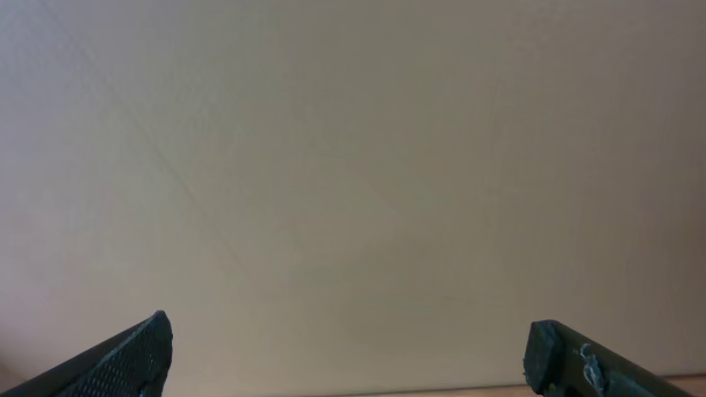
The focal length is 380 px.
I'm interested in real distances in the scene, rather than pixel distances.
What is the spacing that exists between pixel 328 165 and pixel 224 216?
0.147 m

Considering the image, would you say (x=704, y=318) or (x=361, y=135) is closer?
(x=361, y=135)

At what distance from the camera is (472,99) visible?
0.283 m

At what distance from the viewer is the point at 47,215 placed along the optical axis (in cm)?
48.9

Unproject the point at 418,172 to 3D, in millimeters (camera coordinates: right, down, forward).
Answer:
(58, -23, 330)

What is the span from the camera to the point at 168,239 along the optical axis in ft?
1.518

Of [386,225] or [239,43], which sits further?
[386,225]

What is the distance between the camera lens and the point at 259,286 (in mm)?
475

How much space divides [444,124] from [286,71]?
13.4 centimetres

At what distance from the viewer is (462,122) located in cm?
29.6

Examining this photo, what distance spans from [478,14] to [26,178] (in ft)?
1.751

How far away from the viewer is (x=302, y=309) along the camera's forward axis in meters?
0.484

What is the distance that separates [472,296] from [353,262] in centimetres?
13.3

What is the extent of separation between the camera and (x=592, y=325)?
39.1cm

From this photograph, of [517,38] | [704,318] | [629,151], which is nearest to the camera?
[517,38]

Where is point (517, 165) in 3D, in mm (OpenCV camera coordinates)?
(134, -27, 306)

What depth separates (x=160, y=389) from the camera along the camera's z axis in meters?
0.091

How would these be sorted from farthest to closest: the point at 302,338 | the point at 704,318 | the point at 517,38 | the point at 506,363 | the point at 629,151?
1. the point at 302,338
2. the point at 506,363
3. the point at 704,318
4. the point at 629,151
5. the point at 517,38

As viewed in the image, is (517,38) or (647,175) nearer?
(517,38)

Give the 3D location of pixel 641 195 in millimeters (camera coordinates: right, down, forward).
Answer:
(231, -2, 297)

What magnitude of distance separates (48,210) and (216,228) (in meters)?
0.244

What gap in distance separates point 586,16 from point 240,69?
0.832ft

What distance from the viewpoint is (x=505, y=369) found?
466 mm
